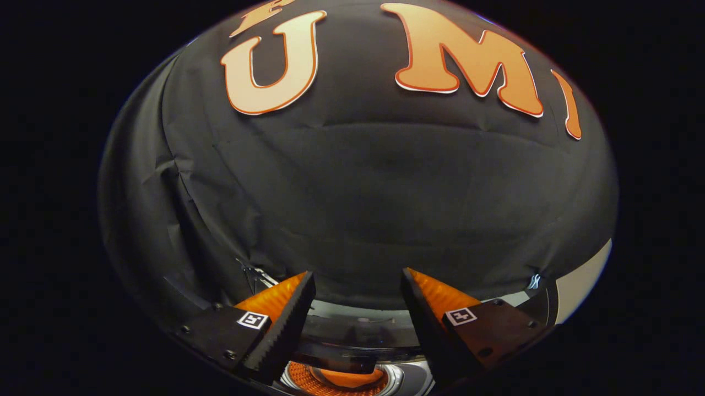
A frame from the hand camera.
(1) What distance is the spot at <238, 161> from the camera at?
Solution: About 43.8 cm
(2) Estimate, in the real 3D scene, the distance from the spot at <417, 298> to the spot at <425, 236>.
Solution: About 40.7 cm
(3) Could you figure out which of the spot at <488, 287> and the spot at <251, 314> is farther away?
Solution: The spot at <488, 287>
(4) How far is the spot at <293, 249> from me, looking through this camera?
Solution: About 64.7 cm
